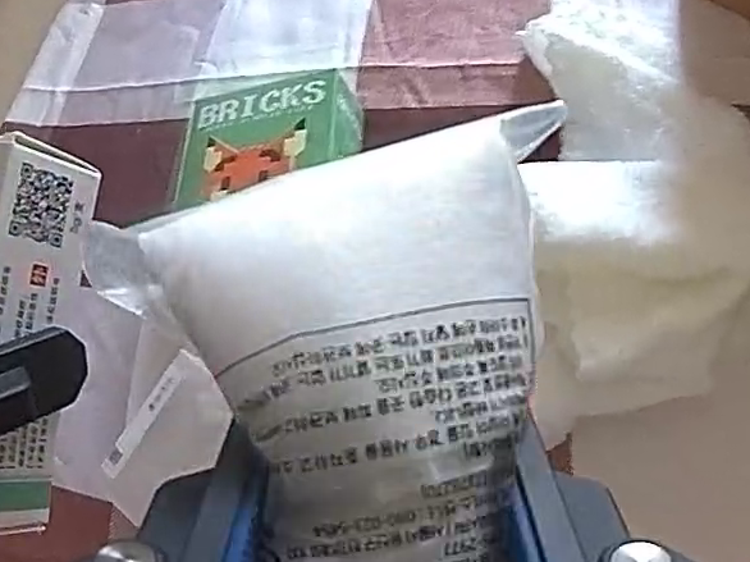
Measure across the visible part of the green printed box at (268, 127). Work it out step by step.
True span: about 8.5 cm
Edges: (182, 156), (355, 98)
Apparent span = sqrt((355 - 182)^2 + (156 - 98)^2) = 182 px
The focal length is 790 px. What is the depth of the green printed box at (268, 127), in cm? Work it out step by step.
Depth = focal length * true span / apparent span = 790 * 8.5 / 182 = 36.9 cm
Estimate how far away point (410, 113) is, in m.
0.384
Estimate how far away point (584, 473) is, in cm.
26.9
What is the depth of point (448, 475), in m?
0.101
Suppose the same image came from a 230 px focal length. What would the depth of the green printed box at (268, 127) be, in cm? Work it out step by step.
Depth = focal length * true span / apparent span = 230 * 8.5 / 182 = 10.7 cm
